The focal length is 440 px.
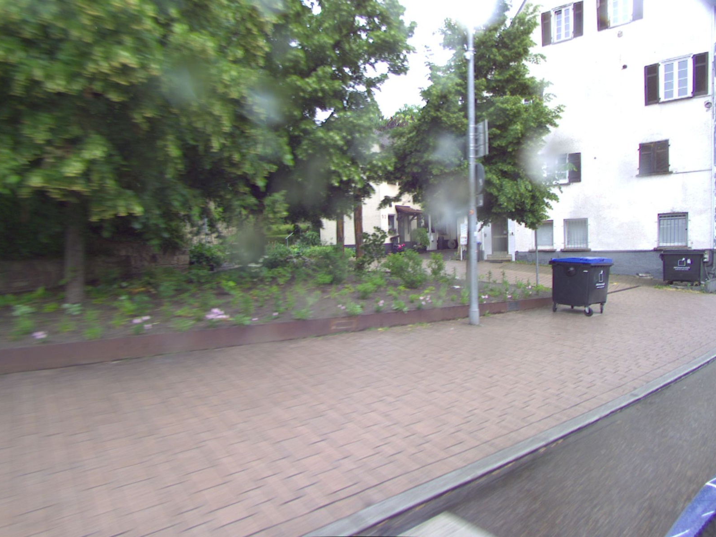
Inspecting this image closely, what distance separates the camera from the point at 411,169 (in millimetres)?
11910

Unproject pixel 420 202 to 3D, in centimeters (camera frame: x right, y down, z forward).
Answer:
(197, -199, 1396)

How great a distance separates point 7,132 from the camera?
5.04 m

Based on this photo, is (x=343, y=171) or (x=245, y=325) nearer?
(x=245, y=325)

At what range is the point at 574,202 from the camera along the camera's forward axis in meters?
18.9

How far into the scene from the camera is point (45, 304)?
6.64m

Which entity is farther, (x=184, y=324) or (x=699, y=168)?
(x=699, y=168)

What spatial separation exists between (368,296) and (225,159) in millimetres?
3833

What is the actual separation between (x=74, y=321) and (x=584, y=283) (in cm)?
993

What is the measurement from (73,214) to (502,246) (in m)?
18.1

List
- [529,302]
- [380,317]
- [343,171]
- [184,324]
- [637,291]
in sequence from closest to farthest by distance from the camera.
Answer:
[184,324] → [380,317] → [343,171] → [529,302] → [637,291]

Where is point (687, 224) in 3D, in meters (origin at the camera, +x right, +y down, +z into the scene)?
(12.66, -1.61, 16.90)

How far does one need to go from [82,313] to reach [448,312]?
6.36 meters

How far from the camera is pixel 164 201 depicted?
23.0 feet

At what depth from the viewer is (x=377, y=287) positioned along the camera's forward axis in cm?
1022

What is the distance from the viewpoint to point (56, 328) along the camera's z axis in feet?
17.9

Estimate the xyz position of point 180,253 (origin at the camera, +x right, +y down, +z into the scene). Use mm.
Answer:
(-6788, -563, 17074)

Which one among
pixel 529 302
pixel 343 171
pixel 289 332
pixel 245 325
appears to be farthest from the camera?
pixel 529 302

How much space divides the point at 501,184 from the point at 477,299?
10.4 feet

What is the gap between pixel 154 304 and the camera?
659 centimetres

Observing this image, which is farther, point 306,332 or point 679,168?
point 679,168

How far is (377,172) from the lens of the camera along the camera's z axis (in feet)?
35.2

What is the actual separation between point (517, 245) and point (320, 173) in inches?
536
